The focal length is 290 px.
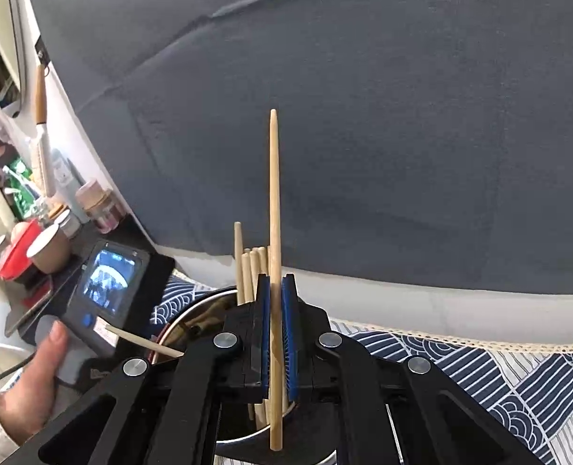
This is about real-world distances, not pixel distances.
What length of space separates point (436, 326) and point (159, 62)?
1.405ft

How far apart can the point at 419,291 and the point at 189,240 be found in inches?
14.44

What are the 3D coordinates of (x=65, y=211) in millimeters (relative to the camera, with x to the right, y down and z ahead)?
(-542, -42, 563)

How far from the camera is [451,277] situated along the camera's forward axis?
27.7 cm

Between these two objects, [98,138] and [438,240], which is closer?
[438,240]

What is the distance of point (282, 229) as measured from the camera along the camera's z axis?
1.124 ft

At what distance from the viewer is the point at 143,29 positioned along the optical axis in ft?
0.71

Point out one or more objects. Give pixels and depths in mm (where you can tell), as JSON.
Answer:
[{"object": "round metal holder", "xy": [195, 318], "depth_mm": 178}, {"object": "single wooden chopstick", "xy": [273, 228]}, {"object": "grey fabric backdrop", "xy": [364, 87], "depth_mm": 185}]

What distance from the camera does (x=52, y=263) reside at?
17.12 inches

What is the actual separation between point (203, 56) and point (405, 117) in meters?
0.18

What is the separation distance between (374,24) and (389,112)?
6.6cm

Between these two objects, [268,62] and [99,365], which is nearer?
[99,365]

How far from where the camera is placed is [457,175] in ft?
0.65

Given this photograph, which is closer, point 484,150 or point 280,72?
point 484,150

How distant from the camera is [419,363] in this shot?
65 millimetres

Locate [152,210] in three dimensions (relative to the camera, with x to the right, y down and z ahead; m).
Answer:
(-0.236, -0.036, 0.474)

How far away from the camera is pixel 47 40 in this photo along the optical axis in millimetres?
282

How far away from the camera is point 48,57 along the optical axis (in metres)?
0.31
